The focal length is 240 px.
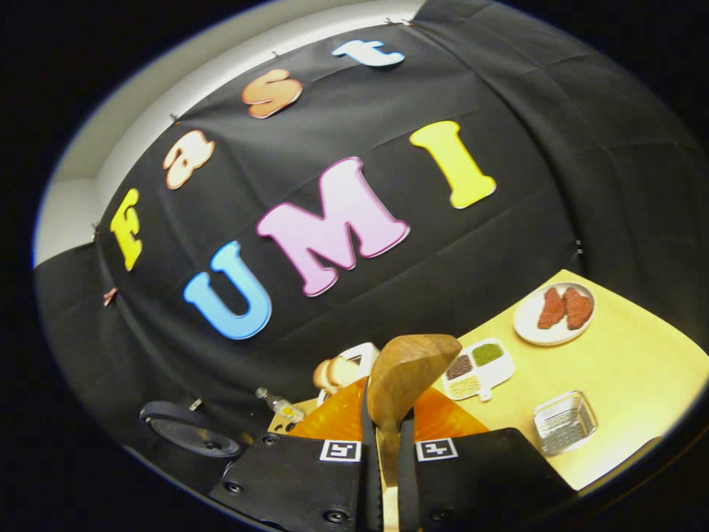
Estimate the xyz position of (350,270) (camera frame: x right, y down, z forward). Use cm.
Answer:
(-1.2, 1.3, 67.6)

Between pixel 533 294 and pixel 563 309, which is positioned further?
pixel 533 294

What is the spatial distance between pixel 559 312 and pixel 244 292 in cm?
87.9

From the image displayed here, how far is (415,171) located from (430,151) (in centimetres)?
9.2

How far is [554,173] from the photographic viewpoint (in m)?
0.566

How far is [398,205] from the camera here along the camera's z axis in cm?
63.9

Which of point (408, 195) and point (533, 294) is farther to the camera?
point (408, 195)

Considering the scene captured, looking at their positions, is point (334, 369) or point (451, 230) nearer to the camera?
point (334, 369)

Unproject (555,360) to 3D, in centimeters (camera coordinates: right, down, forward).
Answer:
(37.2, 20.4, 29.3)

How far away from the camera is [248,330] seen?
2.427ft

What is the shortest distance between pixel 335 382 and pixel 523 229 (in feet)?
2.450

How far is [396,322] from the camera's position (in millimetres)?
698

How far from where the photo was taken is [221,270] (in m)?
0.706

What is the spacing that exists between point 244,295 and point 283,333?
0.189 meters

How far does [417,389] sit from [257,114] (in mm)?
899

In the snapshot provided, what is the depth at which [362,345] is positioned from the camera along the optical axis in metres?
0.550

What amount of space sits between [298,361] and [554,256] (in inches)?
39.97

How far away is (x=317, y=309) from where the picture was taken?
2.316 ft

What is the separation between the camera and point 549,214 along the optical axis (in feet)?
2.001

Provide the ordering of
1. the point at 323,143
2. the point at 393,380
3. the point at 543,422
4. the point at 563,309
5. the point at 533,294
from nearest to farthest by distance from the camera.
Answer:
the point at 393,380
the point at 543,422
the point at 563,309
the point at 533,294
the point at 323,143

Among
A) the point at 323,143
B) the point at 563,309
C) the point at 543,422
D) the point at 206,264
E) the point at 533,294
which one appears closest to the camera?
the point at 543,422

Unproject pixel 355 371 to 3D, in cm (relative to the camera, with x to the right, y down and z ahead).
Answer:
(-0.3, 25.2, 45.9)

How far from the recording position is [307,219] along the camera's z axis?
65.5 cm
